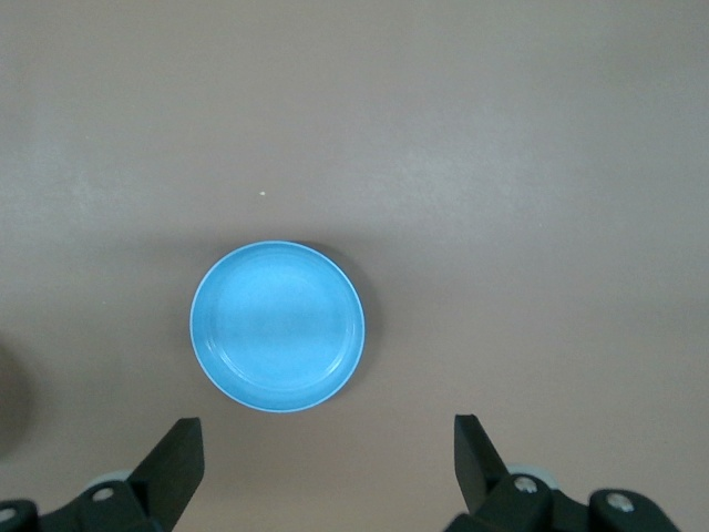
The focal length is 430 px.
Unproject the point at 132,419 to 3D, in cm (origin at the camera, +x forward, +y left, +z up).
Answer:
(52.5, 27.8, -18.7)

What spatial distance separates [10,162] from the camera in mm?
494

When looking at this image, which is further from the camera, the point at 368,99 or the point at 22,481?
the point at 22,481

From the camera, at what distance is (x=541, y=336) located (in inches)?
19.59

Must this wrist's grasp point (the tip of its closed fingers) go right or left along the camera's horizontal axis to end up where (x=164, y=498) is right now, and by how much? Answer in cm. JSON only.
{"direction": "left", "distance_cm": 4.3}

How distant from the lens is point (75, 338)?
1.692 feet

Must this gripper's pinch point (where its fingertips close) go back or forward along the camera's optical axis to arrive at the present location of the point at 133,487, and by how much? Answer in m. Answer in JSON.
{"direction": "back", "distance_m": 0.052}

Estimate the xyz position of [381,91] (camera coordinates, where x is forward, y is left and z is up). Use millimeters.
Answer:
(472, -27, 195)

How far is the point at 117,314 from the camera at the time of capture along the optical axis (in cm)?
51.0

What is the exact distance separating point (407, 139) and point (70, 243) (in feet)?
1.350

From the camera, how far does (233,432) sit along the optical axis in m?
0.523

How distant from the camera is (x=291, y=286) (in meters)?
0.493

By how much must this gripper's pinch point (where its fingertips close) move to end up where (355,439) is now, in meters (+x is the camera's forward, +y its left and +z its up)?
(0.355, -0.008, -0.148)

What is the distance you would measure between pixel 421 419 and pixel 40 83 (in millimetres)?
587

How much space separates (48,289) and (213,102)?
0.982 feet

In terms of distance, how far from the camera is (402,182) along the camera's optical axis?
48.2cm

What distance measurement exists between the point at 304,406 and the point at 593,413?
34.3cm

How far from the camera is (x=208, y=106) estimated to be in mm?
480

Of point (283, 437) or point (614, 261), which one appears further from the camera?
point (283, 437)

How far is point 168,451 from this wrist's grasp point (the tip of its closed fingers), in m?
0.060

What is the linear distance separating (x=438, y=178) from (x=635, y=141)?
8.68 inches

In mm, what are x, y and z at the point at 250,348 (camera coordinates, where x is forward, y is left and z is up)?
(502, 124, -95)

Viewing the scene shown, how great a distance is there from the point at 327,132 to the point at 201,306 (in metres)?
0.243

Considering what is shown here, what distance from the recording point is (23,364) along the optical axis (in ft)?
1.711
